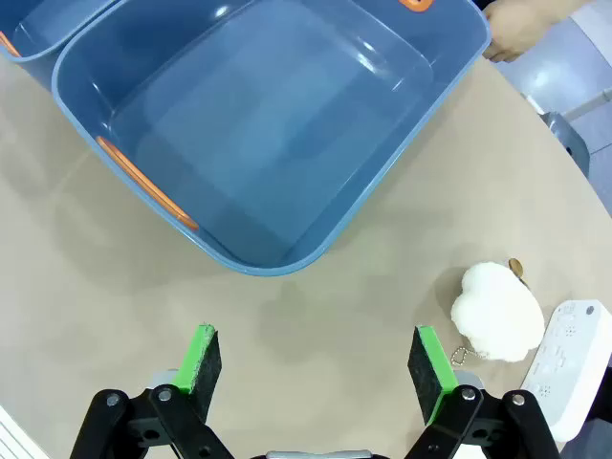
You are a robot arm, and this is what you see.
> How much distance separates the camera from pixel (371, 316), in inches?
10.4 inches
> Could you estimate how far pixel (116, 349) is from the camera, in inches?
9.0 inches
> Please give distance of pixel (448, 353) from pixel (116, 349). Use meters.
0.273 meters
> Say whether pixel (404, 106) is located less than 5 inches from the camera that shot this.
no
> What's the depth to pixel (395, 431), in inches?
10.1 inches
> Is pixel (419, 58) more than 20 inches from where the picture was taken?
no
